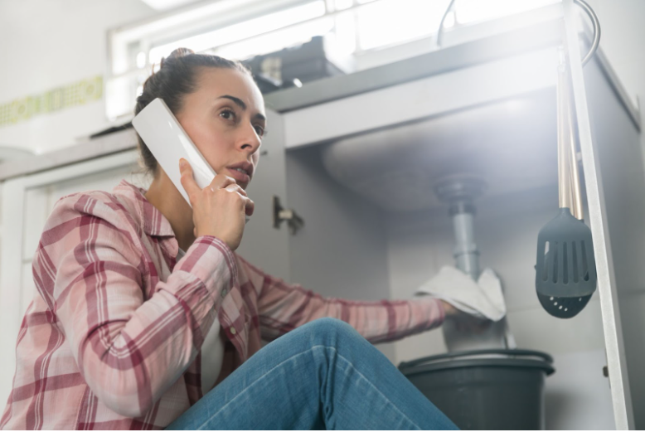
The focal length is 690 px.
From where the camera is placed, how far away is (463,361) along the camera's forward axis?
1340 millimetres

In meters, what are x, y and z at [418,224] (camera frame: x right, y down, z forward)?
(0.27, 0.02, 1.93)

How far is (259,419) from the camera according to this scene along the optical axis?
0.86 m

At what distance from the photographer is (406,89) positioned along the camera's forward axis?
139cm

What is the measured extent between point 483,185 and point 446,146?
0.81ft

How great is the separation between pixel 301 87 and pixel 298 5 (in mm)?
1161

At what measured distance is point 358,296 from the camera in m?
1.73

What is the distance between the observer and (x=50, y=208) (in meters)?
1.43

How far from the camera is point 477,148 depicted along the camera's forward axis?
1.44 meters

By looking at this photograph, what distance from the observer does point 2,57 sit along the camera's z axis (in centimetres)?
296

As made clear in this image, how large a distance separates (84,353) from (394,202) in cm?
115

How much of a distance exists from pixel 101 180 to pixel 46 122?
1.61 meters

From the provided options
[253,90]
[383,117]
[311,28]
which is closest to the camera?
[253,90]

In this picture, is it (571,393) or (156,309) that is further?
(571,393)

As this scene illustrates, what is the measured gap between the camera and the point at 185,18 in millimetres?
2742

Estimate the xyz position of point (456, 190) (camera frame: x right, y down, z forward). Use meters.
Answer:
(0.31, -0.06, 1.61)

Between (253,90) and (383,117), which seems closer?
(253,90)

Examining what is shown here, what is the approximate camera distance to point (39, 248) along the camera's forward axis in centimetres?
90

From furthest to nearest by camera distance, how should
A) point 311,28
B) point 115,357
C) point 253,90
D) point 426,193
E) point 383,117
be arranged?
1. point 311,28
2. point 426,193
3. point 383,117
4. point 253,90
5. point 115,357

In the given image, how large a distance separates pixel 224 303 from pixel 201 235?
0.15 meters

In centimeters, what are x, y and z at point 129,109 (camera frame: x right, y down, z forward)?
(-77, -43, 278)

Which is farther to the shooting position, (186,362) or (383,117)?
(383,117)

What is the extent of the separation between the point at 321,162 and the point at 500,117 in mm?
435
